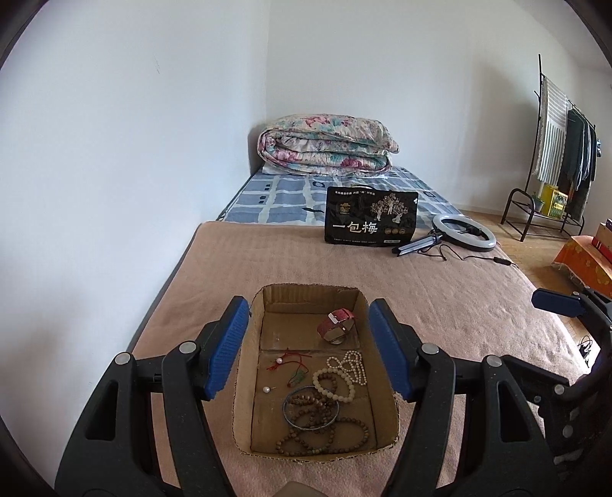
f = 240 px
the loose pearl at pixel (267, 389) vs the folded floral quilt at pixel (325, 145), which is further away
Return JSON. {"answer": "folded floral quilt"}
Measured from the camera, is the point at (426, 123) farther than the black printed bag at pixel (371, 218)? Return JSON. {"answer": true}
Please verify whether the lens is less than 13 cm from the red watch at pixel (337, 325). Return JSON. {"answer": false}
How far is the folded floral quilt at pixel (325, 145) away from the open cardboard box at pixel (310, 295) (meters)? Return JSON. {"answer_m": 0.956}
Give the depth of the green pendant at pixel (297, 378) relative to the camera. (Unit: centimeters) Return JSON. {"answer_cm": 28.6}
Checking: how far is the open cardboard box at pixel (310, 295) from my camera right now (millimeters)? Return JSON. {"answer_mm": 378}
